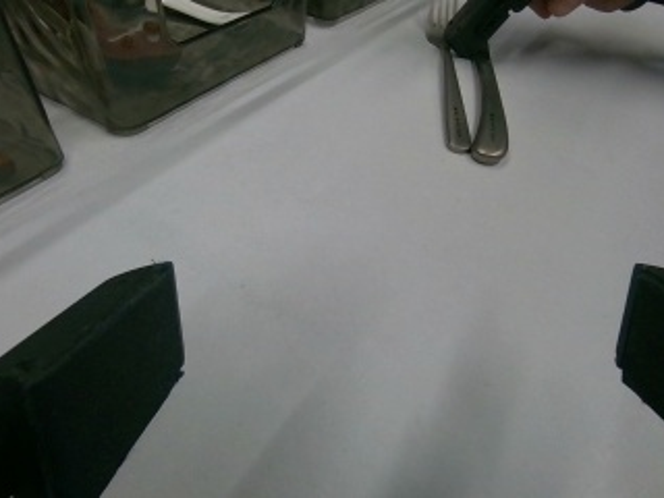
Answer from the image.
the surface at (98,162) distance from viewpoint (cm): 20.2
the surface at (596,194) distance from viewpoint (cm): 21.7
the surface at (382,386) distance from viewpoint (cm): 14.1
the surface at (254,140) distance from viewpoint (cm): 22.2
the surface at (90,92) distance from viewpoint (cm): 20.4
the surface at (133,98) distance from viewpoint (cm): 20.8
